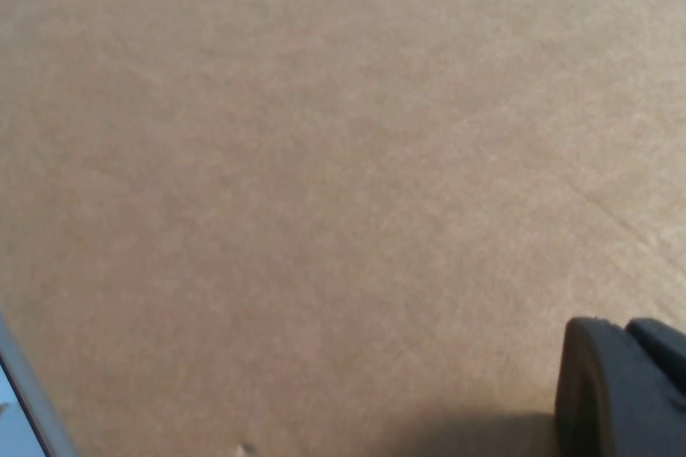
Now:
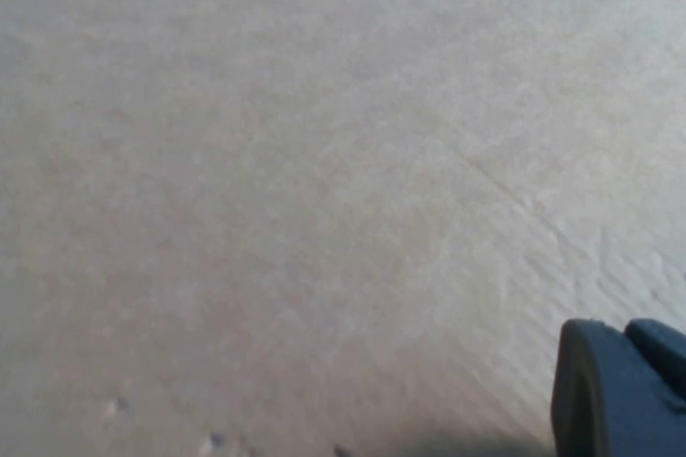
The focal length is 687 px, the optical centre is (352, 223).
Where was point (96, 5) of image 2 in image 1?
[210, 42]
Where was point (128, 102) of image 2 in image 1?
[244, 138]
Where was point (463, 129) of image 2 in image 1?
[578, 162]
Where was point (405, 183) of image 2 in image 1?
[521, 220]
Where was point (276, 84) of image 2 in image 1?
[385, 118]
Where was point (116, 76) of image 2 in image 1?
[231, 112]
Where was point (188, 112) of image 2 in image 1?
[301, 148]
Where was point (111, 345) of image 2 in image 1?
[239, 385]
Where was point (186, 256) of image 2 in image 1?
[306, 294]
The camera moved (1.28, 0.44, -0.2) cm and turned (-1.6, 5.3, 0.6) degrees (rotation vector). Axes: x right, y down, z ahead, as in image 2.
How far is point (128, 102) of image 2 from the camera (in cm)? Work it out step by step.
In image 1: (244, 138)
Lens distortion: small
Corrected for the turn = (244, 138) rotated by (1.6, -5.3, -0.6) degrees = (176, 118)
Disparity in x = 176 - 128 = 48 px
Pixels from centre = 176 - 352 = -176 px
Depth = (focal length × move right - pixels from centre × move ahead) / disparity = (687 × 1.28 - (-176) × (-0.2)) / 48 = (879.36 - 35.2) / 48 = 844.16 / 48 = 17.6 cm
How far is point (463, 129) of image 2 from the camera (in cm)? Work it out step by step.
In image 1: (578, 162)
Lens distortion: small
Corrected for the turn = (578, 162) rotated by (1.6, -5.3, -0.6) degrees = (509, 142)
Disparity in x = 509 - 463 = 46 px
Pixels from centre = 509 - 352 = 157 px
Depth = (focal length × move right - pixels from centre × move ahead) / disparity = (687 × 1.28 - 157 × (-0.2)) / 46 = (879.36 - (-31.4)) / 46 = 910.76 / 46 = 19.8 cm
